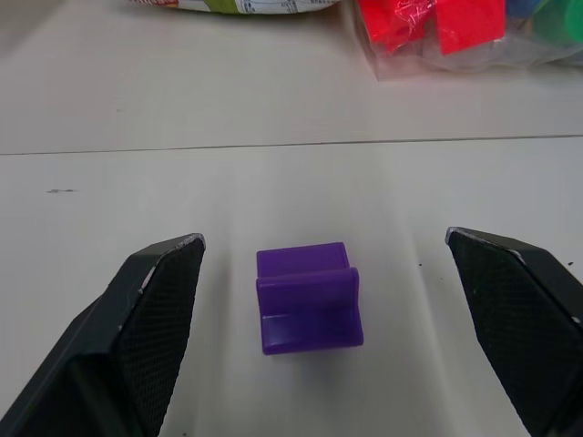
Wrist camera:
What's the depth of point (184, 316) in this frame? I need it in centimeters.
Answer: around 8.7cm
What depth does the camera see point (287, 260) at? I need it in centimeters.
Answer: around 12.3cm
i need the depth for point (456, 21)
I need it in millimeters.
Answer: around 206mm
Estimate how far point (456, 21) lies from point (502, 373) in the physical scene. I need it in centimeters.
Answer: around 20.3cm
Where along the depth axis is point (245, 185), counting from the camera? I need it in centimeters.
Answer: around 16.4cm
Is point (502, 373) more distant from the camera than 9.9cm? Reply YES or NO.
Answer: NO
